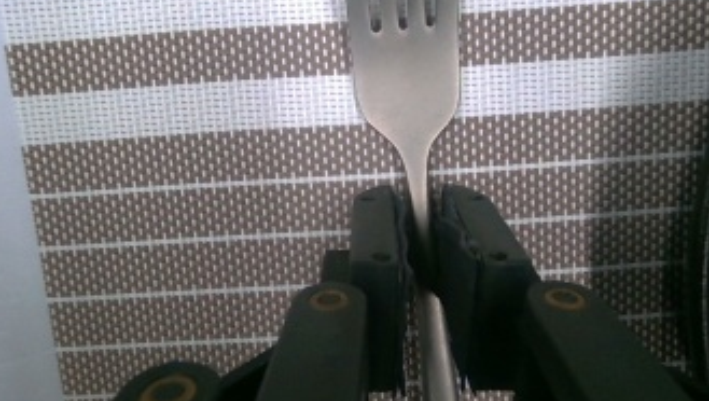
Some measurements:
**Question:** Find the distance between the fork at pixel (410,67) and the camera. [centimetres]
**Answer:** Around 10.3 centimetres.

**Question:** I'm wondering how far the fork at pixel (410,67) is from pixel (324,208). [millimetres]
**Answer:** Around 38 millimetres, point to point.

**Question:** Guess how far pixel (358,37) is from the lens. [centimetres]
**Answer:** The depth is 10.2 centimetres.

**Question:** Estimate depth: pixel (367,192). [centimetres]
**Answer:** Looks like 10.1 centimetres.

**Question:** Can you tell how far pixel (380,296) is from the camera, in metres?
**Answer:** It's 0.071 metres away.

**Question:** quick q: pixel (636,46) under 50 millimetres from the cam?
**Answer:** no

